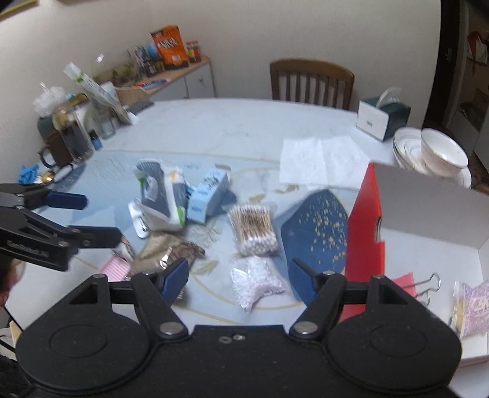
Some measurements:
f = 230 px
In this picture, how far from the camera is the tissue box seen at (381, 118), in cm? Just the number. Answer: 36.9
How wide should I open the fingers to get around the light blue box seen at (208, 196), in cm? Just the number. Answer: 4.4
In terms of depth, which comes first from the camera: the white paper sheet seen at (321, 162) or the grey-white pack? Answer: grey-white pack
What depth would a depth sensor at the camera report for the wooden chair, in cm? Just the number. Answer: 102.9
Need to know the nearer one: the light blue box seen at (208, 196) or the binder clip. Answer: binder clip
